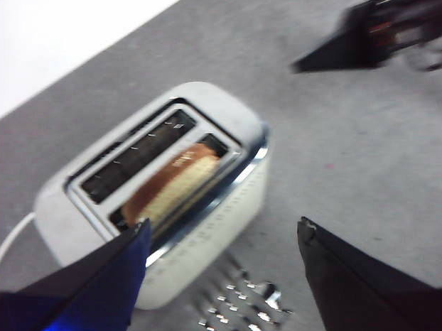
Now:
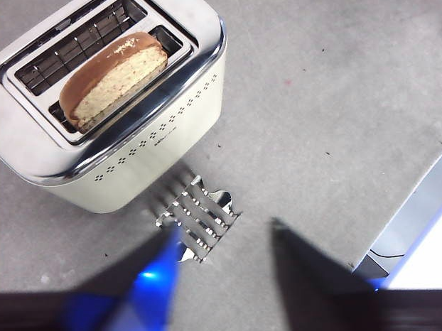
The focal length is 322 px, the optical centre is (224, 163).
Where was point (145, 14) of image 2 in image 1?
[195, 123]
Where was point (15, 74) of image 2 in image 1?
[79, 185]
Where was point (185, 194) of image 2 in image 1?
[230, 287]
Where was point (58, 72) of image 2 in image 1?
[117, 179]
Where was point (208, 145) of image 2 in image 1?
[252, 234]
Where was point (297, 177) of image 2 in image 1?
hidden
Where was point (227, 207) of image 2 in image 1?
[274, 301]
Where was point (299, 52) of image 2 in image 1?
[337, 136]
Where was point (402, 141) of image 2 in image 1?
out of view
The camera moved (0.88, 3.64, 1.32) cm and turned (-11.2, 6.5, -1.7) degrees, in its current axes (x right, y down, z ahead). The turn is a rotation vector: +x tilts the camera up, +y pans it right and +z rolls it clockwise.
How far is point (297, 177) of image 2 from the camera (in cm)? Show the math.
In image 1: hidden, so can't triangulate
Estimated depth ≈ 47.7 cm
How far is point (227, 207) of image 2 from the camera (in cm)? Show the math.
In image 1: (274, 301)
Lens distortion: small
Without the rotation = (274, 301) rotated by (11.2, -6.5, 1.7) degrees = (232, 231)
Disparity in y = 231 - 207 = 24 px
Pixels from centre = 231 - 163 = 68 px
Depth = (focal length * move down - pixels from centre * move ahead) / disparity = (322 * 3.64 - 68 * 1.32) / 24 = (1172.08 - 89.76) / 24 = 1082.32 / 24 = 45.1 cm
